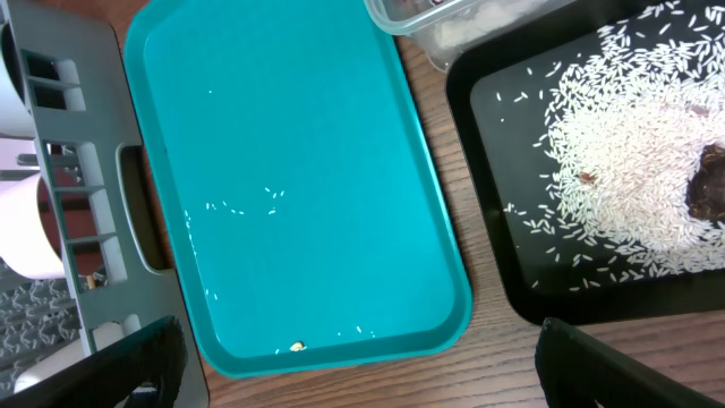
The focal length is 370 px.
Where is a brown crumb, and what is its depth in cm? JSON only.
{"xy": [297, 347], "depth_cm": 35.8}
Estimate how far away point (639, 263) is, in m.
0.24
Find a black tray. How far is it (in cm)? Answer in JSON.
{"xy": [532, 261], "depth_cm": 26.6}
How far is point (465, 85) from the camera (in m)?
0.27
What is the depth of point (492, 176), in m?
0.27
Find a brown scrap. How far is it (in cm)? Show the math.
Location: (707, 186)
Opposite edges: (705, 149), (705, 219)
Apparent span = 219 - 149 = 70 px
Actual span ≈ 4.2 cm
Distance = focal length × actual span / apparent span = 370 × 4.2 / 70 = 22.2 cm
